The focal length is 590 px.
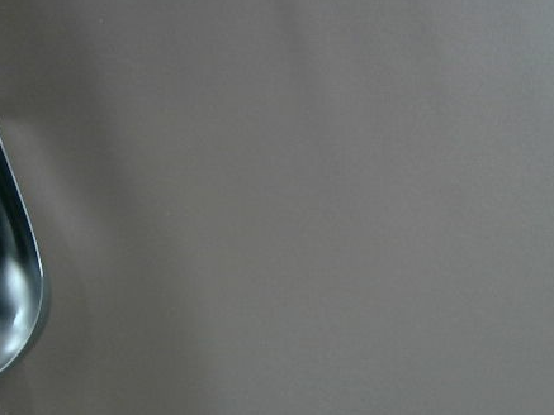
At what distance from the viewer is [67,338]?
1.116 feet

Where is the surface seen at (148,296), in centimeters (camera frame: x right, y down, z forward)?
(-7.2, 5.0, 33.7)

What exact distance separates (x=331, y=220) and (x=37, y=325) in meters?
0.161

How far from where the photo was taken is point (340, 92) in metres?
0.324

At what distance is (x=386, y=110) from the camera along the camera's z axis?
12.75 inches

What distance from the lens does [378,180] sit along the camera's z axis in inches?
12.89

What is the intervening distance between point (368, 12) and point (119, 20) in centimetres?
13.8

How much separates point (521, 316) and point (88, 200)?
0.254m

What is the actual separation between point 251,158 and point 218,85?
0.045 meters

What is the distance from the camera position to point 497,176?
32.6 centimetres

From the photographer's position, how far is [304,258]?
333 mm

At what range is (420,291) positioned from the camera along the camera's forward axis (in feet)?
1.092

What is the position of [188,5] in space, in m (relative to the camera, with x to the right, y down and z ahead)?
(-0.049, -0.112, 0.321)

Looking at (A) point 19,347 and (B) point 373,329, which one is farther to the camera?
(B) point 373,329

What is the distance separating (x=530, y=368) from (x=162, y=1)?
29.4 centimetres

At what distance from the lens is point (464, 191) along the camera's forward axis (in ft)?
1.073

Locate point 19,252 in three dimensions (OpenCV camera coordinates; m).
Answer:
(-0.133, 0.023, 0.310)

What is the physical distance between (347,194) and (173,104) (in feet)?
0.361

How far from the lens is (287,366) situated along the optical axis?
33.8 cm

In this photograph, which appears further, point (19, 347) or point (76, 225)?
point (76, 225)
